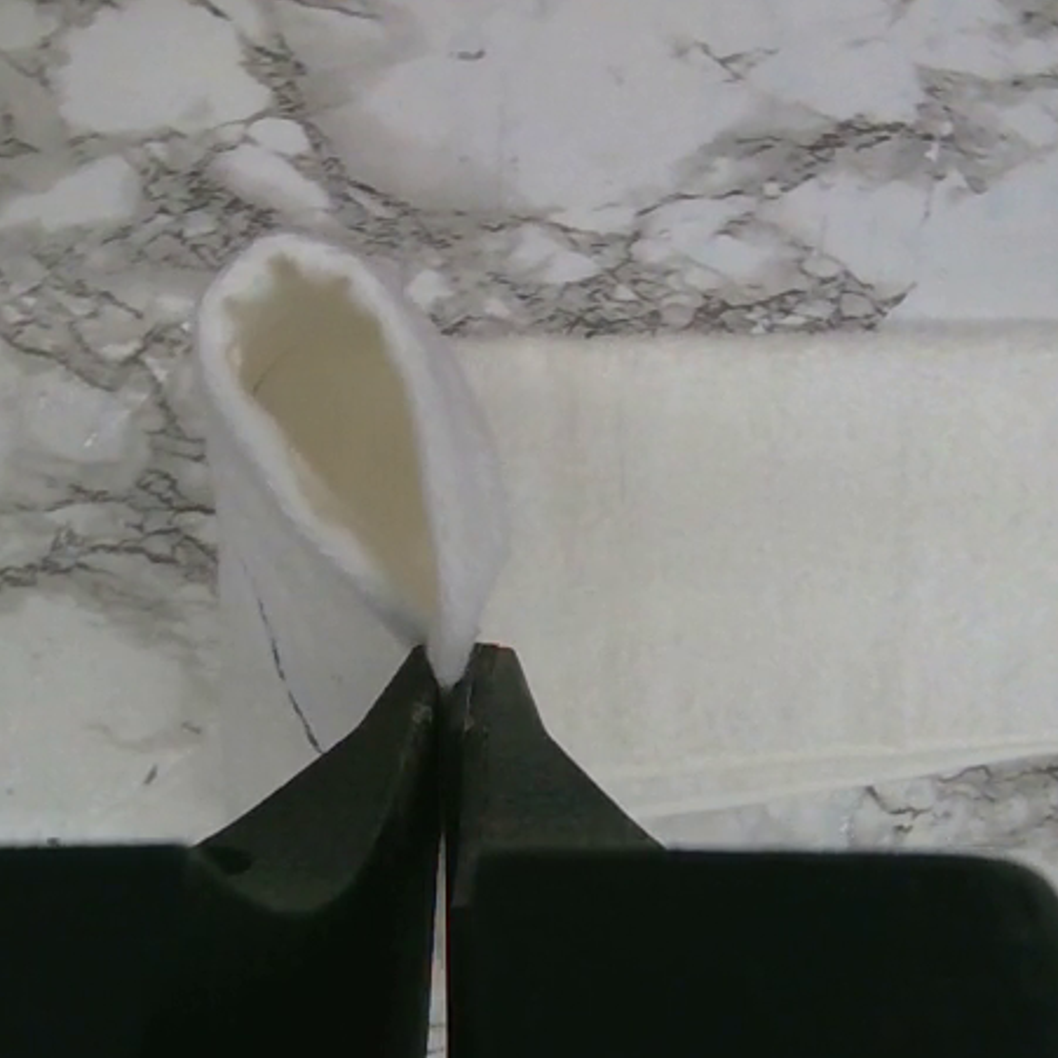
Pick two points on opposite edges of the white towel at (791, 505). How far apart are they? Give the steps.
Actual span ~ 15.7 cm
Edges: (785, 790), (795, 337)
Span in pixels = sqrt((795 - 785)**2 + (790 - 337)**2) = 453 px
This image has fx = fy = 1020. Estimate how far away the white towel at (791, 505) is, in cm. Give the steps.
Depth = focal length * actual span / span in pixels = 1020 * 15.7 / 453 = 35.4 cm
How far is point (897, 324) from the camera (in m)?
0.345
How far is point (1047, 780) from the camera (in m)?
0.382
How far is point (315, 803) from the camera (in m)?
0.088
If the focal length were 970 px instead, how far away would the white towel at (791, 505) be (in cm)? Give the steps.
Depth = focal length * actual span / span in pixels = 970 * 15.7 / 453 = 33.6 cm
